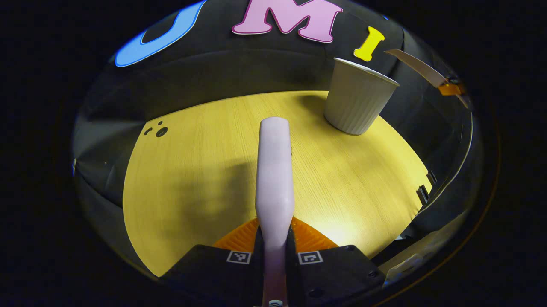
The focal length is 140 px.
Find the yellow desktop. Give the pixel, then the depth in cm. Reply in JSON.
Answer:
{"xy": [192, 170], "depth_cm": 27.5}

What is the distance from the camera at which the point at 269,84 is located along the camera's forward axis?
472mm

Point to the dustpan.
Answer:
[424,69]

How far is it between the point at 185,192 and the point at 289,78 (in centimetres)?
56.5

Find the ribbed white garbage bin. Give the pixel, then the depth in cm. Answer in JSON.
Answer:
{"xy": [357, 99], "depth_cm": 28.0}

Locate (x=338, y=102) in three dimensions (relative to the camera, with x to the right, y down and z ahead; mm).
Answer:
(187, -177, 329)

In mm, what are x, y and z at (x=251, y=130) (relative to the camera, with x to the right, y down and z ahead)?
(-59, -81, 367)

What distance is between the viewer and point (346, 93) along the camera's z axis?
0.288m

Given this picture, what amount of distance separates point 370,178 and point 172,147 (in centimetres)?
54.1

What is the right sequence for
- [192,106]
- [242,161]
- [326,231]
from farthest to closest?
[192,106] → [242,161] → [326,231]

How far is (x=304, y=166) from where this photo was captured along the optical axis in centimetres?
30.0

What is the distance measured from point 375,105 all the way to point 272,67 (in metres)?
0.371

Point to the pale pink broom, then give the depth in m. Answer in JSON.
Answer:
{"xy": [275, 170], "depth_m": 0.117}

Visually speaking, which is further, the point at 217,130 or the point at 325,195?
the point at 217,130

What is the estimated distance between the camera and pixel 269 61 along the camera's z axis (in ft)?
1.198

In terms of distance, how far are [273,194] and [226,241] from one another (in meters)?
0.060

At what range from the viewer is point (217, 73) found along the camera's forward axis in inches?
13.49

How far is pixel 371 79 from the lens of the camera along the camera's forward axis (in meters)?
0.207

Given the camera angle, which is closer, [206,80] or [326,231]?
[326,231]

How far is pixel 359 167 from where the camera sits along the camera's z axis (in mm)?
299

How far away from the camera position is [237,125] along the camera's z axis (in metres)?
0.378
